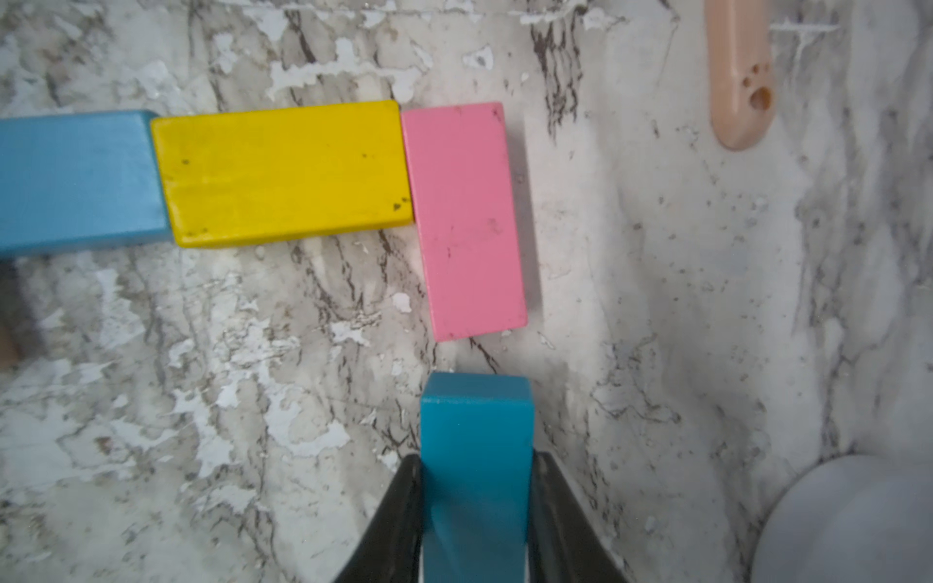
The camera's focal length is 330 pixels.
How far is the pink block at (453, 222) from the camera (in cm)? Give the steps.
Physical size ≈ 2.8 cm
Edges: (417, 227), (515, 214)
Size in pixels = √((515 − 417)² + (227 − 214)²) = 99 px
Distance = focal length × physical size ÷ size in pixels = 330 × 2.8 ÷ 99 = 9.3 cm
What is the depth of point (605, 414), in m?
0.121
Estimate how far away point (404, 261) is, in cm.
10.5
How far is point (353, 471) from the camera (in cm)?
10.9
